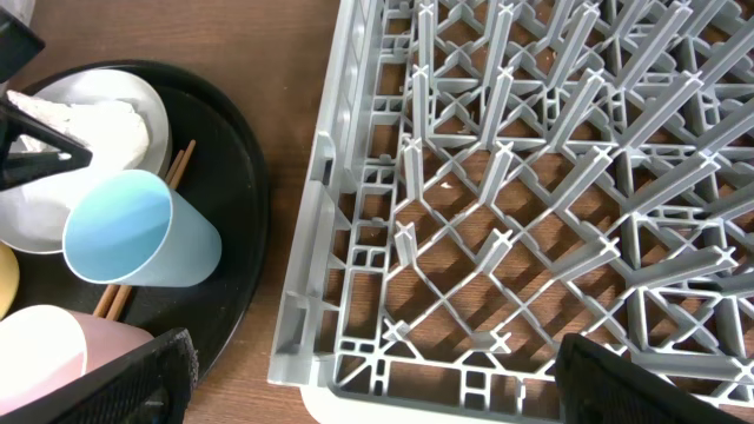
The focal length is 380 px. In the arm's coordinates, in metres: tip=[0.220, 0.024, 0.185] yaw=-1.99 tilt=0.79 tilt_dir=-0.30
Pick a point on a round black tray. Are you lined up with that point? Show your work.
Round black tray: at (224, 187)
Going straight down, the gripper lands at: (406, 352)
Gap right in the picture ≈ -0.159 m
Gap up in the picture ≈ 0.136 m
Picture right, in the arm's axes = (cos(yaw), sin(yaw)) = (cos(-1.99), sin(-1.99)) = (-0.407, -0.913)
Picture up, in the arm's axes = (-sin(yaw), cos(yaw)) = (0.913, -0.407)
Move = gap right · picture right + gap up · picture up = -0.159 · (-0.407, -0.913) + 0.136 · (0.913, -0.407) = (0.189, 0.090) m
New position = tip + move = (0.220, 0.024) + (0.189, 0.090) = (0.409, 0.114) m
Distance to move = √(0.189² + 0.090²) = 0.209 m
Lined up (within 0.02 m)? 0.209 ≥ 0.02, so no
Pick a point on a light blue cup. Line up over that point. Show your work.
Light blue cup: at (139, 239)
Going straight down, the gripper lands at: (406, 352)
Gap right in the picture ≈ -0.201 m
Gap up in the picture ≈ 0.079 m
Picture right, in the arm's axes = (cos(yaw), sin(yaw)) = (cos(-1.99), sin(-1.99)) = (-0.407, -0.913)
Picture up, in the arm's axes = (-sin(yaw), cos(yaw)) = (0.913, -0.407)
Move = gap right · picture right + gap up · picture up = -0.201 · (-0.407, -0.913) + 0.079 · (0.913, -0.407) = (0.154, 0.151) m
New position = tip + move = (0.220, 0.024) + (0.154, 0.151) = (0.374, 0.175) m
Distance to move = √(0.154² + 0.151²) = 0.216 m
Already lined up (within 0.02 m)? 0.216 ≥ 0.02, so no
